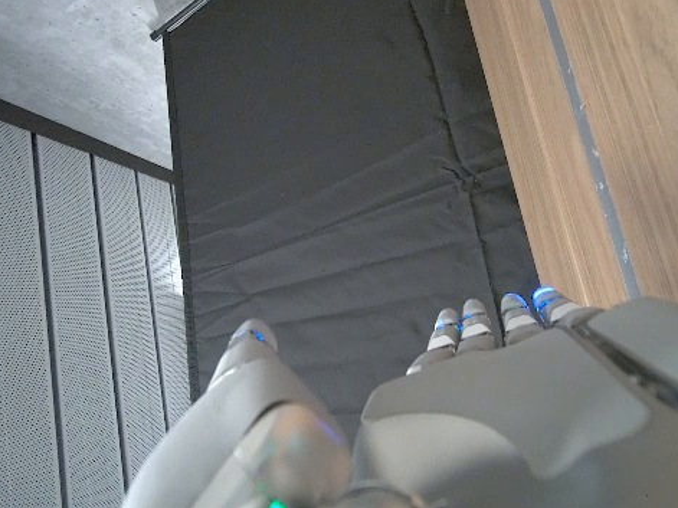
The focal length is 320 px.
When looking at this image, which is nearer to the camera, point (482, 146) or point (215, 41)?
point (482, 146)

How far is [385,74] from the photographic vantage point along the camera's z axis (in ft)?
2.321

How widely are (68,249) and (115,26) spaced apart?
78.8 cm

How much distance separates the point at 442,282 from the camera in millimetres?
607

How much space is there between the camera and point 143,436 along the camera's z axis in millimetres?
1444

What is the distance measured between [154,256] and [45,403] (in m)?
0.700

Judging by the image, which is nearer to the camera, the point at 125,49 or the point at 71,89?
the point at 125,49

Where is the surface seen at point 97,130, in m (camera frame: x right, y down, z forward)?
(-1.033, -0.490, 1.589)

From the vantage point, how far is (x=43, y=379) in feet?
4.052

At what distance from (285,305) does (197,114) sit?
0.606m

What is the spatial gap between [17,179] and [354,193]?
1348 millimetres

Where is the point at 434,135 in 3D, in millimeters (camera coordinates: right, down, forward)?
(194, -218, 632)

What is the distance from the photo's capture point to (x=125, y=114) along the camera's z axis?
1536 millimetres

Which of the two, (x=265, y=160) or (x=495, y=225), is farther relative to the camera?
(x=265, y=160)

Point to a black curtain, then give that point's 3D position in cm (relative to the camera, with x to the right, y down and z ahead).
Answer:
(340, 183), at (0.9, -14.6, 74.3)

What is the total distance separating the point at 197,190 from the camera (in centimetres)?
96.8

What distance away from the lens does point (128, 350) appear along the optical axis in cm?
150.7

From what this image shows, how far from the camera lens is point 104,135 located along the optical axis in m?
1.630
